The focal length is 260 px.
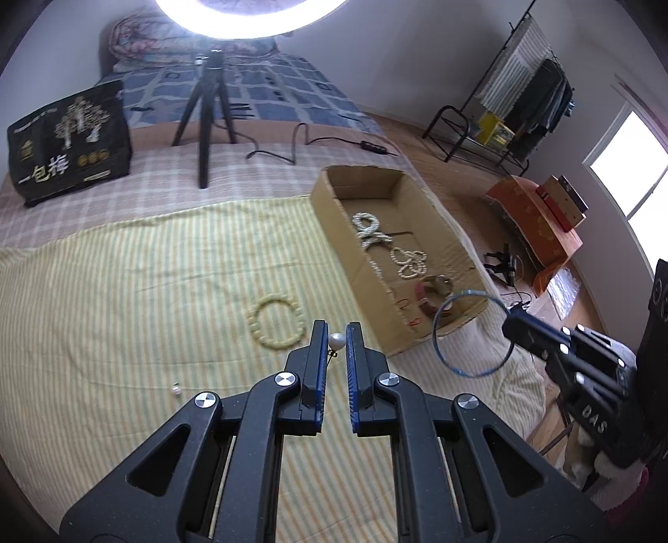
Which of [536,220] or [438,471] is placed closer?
[438,471]

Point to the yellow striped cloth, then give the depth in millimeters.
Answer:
[125,293], 205 millimeters

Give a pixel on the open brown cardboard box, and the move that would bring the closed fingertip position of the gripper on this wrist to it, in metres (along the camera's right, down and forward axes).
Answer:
[355,251], offset (0.023, -0.049, 0.156)

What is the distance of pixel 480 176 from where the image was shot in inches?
74.69

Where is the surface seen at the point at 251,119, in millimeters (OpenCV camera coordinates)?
(-194, -334, 506)

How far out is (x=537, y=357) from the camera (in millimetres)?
120

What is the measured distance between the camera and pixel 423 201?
1.295 feet

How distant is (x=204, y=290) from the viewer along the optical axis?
246mm

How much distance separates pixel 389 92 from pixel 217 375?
2041 mm

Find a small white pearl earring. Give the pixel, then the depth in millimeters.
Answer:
(336, 341), 130 millimeters

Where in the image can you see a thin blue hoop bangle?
(470,334)

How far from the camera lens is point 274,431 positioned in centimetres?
5.7

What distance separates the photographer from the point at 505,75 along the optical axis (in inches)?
46.68

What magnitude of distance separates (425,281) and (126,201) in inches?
17.19

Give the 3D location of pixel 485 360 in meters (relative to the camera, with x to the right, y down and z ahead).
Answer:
(0.229, 0.147, 0.323)

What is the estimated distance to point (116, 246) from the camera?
22.3 cm

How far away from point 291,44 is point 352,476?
1.761 m

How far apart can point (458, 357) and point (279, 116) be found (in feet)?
2.089

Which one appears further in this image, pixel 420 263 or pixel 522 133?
pixel 522 133

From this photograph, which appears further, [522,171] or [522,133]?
[522,171]

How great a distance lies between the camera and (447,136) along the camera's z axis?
2067 mm
